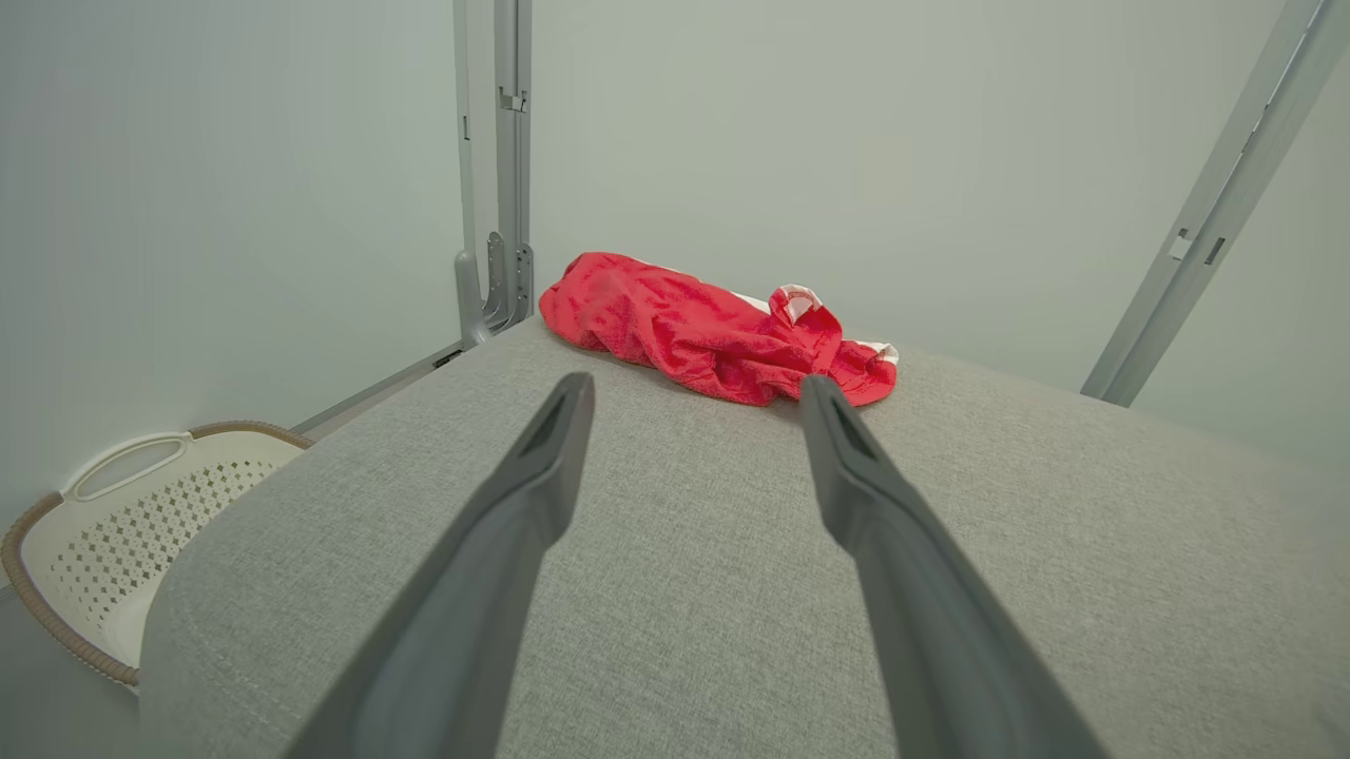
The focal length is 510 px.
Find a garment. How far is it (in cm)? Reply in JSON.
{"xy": [707, 332], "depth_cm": 37.4}
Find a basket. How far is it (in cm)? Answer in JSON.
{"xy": [127, 517], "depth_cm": 53.4}
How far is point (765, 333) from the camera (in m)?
0.420
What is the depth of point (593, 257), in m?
0.500
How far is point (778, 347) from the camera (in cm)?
35.8
